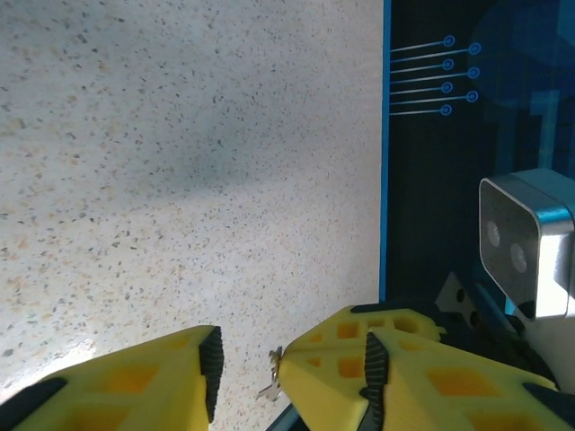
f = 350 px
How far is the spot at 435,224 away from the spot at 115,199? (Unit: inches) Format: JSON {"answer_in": 22.5}
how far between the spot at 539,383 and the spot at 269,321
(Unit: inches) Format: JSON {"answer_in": 12.0}
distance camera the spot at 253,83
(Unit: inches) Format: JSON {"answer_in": 11.9}
